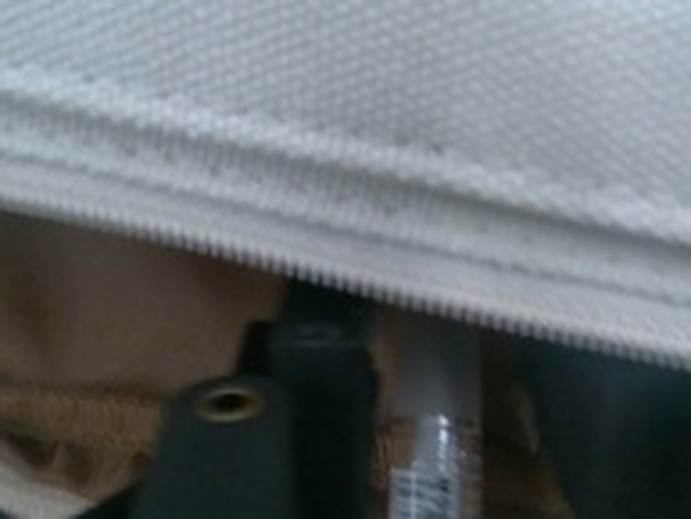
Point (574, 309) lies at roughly 61 mm from the camera.
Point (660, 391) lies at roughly 70 mm from the camera.
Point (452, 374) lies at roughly 92 mm from the camera.
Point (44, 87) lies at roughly 73 mm from the camera.
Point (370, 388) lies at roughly 78 mm from the camera.
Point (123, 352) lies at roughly 122 mm from the camera.
